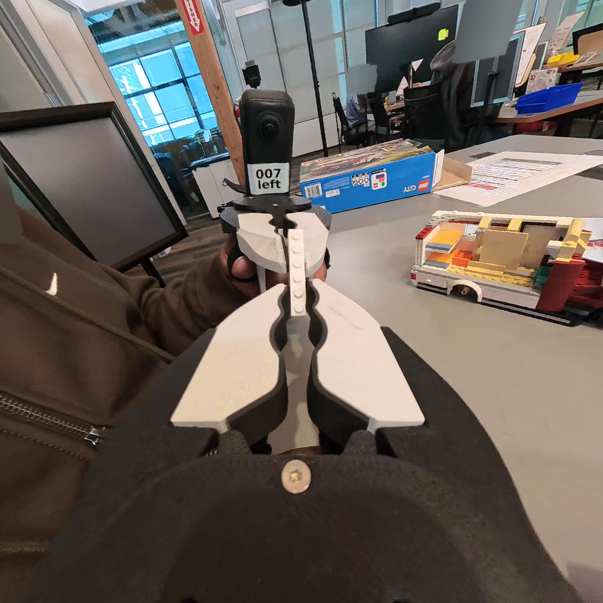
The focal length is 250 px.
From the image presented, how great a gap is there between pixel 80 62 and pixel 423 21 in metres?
5.385

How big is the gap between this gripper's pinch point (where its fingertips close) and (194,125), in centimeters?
583.0

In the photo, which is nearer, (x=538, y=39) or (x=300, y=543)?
(x=300, y=543)

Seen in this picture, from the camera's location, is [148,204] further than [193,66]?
No

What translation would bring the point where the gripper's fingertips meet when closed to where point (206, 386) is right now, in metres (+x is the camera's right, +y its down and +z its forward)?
(-0.026, 0.033, -0.072)

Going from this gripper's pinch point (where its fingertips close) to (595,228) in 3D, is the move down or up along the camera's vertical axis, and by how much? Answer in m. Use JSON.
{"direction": "up", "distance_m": 0.079}

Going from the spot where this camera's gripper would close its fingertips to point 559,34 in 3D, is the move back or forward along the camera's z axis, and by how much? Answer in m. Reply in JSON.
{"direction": "forward", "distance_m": 3.567}

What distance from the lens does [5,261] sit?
189 millimetres

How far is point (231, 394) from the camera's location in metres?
0.070

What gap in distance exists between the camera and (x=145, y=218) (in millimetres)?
617

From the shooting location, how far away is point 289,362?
0.255 metres

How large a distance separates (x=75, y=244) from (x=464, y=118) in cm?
246.8

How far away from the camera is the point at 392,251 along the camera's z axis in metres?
0.378

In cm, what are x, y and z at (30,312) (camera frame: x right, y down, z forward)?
(-18.6, 0.8, 17.4)

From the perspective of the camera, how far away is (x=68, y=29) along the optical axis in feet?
8.343

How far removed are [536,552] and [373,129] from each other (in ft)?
15.579

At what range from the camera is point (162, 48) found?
13.658 feet

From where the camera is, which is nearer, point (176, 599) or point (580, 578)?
point (176, 599)

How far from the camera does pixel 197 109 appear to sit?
4.583 metres

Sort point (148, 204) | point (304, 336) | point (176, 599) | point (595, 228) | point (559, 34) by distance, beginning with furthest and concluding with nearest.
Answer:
point (559, 34), point (148, 204), point (595, 228), point (304, 336), point (176, 599)

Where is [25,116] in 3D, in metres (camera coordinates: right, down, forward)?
(-0.477, -0.320, 0.438)

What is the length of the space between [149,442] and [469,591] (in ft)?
0.213

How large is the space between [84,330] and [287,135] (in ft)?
0.756

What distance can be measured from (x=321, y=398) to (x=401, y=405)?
21 millimetres

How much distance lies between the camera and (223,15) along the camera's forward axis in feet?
15.667

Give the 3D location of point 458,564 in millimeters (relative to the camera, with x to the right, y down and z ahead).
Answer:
(25, 41, 40)

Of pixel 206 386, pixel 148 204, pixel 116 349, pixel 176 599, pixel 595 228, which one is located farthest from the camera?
pixel 148 204
